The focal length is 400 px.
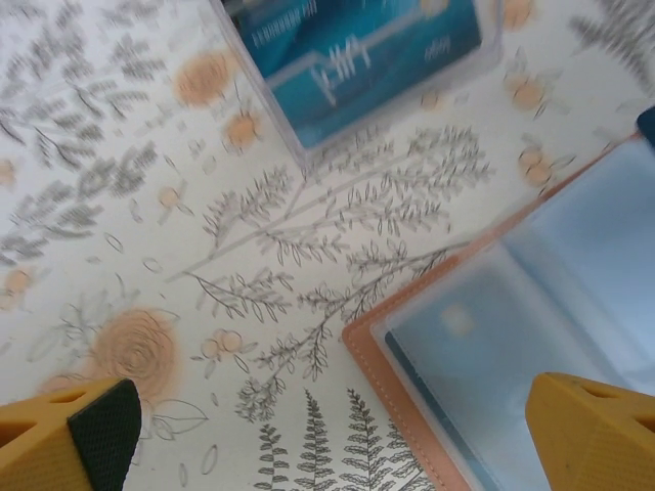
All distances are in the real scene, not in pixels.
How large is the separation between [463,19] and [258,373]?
17.3 cm

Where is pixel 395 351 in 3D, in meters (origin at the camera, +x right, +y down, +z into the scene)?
(0.029, 0.042, 0.159)

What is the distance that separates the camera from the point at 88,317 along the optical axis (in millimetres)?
193

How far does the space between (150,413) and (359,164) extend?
147mm

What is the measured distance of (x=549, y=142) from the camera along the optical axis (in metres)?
0.172

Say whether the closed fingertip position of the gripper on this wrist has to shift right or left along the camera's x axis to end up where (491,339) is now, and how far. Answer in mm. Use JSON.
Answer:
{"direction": "right", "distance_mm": 62}

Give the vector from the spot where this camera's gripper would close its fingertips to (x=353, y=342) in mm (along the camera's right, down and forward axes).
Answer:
(11, 5, 73)

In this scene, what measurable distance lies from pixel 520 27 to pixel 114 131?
0.681 feet

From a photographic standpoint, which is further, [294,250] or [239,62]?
[239,62]

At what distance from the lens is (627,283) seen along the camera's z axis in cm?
14.7

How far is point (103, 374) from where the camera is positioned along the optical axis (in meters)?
0.186

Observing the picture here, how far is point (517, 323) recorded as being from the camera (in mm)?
152

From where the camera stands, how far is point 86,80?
8.70 inches

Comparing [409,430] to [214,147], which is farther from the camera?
[214,147]

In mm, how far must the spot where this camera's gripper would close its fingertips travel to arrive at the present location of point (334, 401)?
79

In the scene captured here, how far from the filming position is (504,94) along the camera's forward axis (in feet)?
0.590

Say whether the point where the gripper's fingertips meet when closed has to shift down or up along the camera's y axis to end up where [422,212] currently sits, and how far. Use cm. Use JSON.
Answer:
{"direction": "up", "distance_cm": 5.0}

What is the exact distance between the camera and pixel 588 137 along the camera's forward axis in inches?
6.69

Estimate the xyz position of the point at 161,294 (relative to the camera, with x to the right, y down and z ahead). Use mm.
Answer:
(-76, 23, 189)

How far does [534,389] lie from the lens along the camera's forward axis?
0.091 m

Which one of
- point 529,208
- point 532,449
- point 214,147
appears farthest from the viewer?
point 214,147

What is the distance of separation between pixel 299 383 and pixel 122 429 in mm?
91

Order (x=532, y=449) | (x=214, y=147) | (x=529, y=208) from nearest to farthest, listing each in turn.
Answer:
(x=532, y=449) < (x=529, y=208) < (x=214, y=147)

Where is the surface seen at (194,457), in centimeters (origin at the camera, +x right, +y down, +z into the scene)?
(-5.5, 9.1, 17.2)

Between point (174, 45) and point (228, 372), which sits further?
point (174, 45)

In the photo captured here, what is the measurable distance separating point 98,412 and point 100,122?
0.600ft

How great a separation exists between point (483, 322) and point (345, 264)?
0.199ft
